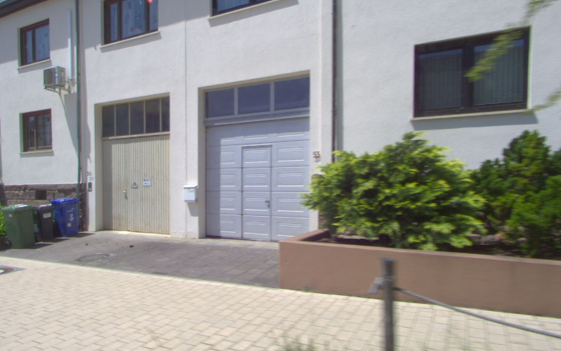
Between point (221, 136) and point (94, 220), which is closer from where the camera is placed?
point (221, 136)

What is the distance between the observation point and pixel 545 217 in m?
4.97

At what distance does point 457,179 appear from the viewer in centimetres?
562

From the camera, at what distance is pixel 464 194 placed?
19.0 feet

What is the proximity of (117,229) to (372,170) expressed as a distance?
27.9 feet

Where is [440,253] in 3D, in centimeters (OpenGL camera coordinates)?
(191, -91, -490)

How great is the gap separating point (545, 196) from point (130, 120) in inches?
388

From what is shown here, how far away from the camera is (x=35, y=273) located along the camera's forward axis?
6.60m

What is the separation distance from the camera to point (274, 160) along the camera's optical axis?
362 inches

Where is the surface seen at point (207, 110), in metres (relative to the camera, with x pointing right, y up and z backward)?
(-1.88, 1.60, -10.00)

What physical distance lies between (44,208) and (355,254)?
28.9 feet

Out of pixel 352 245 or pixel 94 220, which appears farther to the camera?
pixel 94 220

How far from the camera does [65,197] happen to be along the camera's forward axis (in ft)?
36.2

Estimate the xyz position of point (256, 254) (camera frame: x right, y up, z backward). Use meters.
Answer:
(-0.48, -1.52, -7.72)

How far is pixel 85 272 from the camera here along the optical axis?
6.64 metres

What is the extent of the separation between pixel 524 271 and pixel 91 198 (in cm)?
1097

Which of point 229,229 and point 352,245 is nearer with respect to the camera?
point 352,245

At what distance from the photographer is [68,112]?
1187 cm

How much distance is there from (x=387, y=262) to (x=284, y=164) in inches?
178

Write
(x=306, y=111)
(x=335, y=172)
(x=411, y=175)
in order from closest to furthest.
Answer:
1. (x=411, y=175)
2. (x=335, y=172)
3. (x=306, y=111)

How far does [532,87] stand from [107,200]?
10.7 metres

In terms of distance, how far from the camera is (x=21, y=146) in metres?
12.9

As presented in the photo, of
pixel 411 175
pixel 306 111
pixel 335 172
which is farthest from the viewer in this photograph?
pixel 306 111
